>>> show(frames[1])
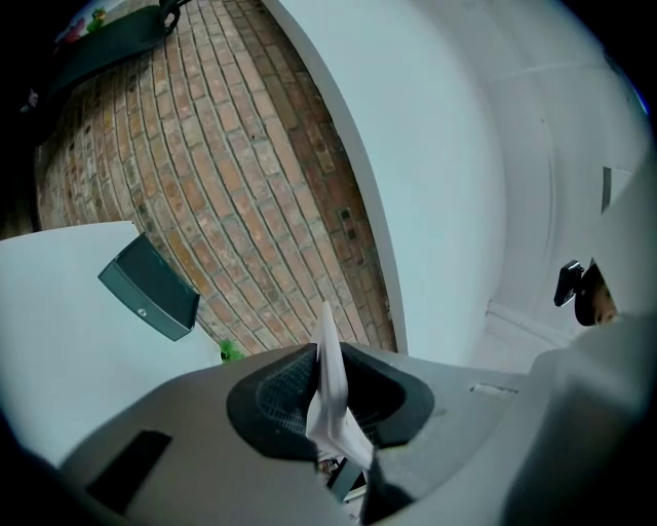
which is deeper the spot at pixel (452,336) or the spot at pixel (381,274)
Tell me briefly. The spot at pixel (452,336).
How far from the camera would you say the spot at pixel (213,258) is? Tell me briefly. I'd estimate 421 millimeters.
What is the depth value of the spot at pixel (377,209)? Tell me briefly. About 487 millimeters.
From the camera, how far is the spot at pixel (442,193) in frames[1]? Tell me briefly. Roughly 542 millimeters.
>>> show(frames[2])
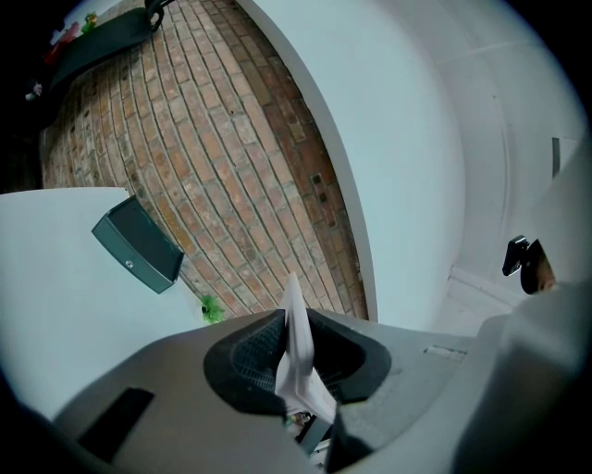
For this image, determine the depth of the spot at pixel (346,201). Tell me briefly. I'd say 542 millimeters.
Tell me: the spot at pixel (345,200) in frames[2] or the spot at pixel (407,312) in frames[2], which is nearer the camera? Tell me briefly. The spot at pixel (345,200) in frames[2] sits closer.
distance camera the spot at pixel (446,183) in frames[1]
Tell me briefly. Somewhere near 535 millimeters.
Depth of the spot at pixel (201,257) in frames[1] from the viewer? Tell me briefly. Close to 406 millimeters.
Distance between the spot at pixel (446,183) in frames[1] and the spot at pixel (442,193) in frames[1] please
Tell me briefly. That's roughly 55 millimeters.
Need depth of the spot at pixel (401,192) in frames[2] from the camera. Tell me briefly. 531 millimeters, roughly.
